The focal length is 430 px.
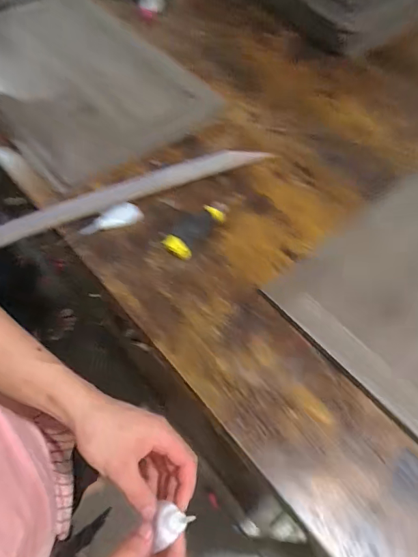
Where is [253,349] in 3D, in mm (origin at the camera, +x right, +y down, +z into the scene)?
(66, 105, 633)

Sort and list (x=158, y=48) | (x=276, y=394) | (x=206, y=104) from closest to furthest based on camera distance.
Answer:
1. (x=276, y=394)
2. (x=206, y=104)
3. (x=158, y=48)

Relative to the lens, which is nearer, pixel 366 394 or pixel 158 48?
pixel 366 394

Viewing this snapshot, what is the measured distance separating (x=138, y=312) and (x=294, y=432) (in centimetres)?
28.5

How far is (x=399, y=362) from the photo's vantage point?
624 millimetres

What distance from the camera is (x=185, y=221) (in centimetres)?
75.9

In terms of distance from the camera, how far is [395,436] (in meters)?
0.580

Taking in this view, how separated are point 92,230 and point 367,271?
472 mm

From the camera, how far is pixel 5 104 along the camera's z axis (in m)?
0.866

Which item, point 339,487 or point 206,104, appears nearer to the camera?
point 339,487

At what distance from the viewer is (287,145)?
2.957 feet

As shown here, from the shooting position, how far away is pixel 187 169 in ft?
2.663

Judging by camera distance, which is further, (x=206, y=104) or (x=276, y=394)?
(x=206, y=104)

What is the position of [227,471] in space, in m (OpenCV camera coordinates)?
(0.060, 0.621, 1.371)

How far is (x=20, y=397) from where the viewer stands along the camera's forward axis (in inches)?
16.69

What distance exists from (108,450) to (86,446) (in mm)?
22

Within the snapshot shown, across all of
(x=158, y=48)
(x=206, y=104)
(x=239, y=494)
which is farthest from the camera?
(x=239, y=494)

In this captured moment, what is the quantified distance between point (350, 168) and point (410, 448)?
553 millimetres

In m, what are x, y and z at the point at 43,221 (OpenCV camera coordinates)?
(-0.283, -0.097, 0.728)

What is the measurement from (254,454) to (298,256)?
1.104 feet

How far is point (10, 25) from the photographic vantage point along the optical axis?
3.017 ft

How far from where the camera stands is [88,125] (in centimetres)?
81.2

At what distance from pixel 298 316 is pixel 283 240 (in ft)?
0.499
